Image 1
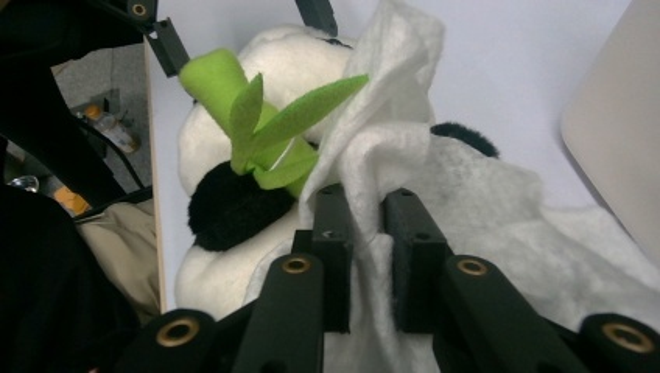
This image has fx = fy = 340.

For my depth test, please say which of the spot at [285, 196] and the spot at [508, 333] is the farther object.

spot at [285, 196]

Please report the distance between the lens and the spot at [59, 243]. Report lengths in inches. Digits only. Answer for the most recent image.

12.1

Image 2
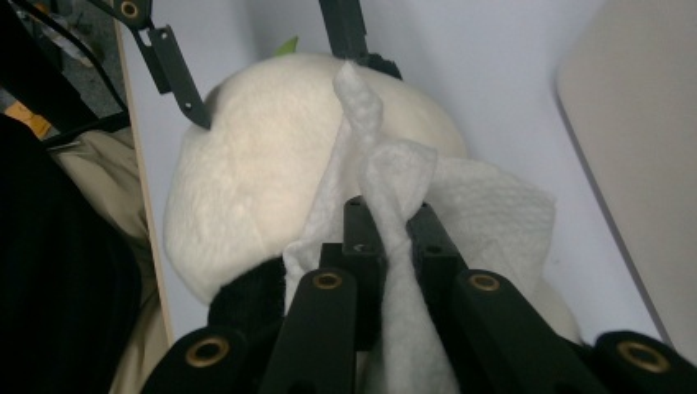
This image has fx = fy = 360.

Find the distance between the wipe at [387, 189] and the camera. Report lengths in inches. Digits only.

4.0

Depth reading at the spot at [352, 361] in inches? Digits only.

2.0

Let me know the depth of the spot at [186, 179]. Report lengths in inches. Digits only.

6.0

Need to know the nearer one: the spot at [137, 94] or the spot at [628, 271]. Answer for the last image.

spot at [628, 271]

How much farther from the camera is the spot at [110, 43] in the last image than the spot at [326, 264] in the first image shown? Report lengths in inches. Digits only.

39.9

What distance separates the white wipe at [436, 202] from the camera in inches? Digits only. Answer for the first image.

4.6

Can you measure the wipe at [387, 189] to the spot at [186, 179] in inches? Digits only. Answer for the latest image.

3.7

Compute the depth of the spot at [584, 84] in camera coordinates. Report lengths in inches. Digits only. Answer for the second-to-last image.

7.6

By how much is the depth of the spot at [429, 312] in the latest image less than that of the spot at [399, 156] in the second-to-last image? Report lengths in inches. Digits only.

0.8

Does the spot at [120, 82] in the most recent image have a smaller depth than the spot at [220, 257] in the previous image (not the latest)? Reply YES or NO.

NO

